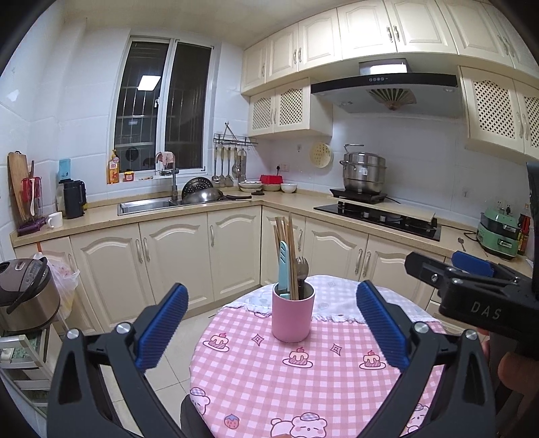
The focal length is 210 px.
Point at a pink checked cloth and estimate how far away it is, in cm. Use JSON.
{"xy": [255, 385], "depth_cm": 26.7}
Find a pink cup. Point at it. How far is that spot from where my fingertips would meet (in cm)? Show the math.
Where the fingertips would meet: pixel (271, 279), depth ~ 13.1 cm
Pink cup: pixel (290, 315), depth ~ 35.3 cm
Forward = object depth - fingertip depth = 35.3 - 13.1 = 22.2 cm
Right of the fingertips ~ 3.6 cm
Down from the fingertips ~ 12.9 cm
Total distance = sqrt(forward**2 + right**2 + down**2) = sqrt(22.2**2 + 3.6**2 + 12.9**2) = 25.9 cm
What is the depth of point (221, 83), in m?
1.58
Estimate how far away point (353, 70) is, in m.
1.02
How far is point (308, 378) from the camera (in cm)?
28.3
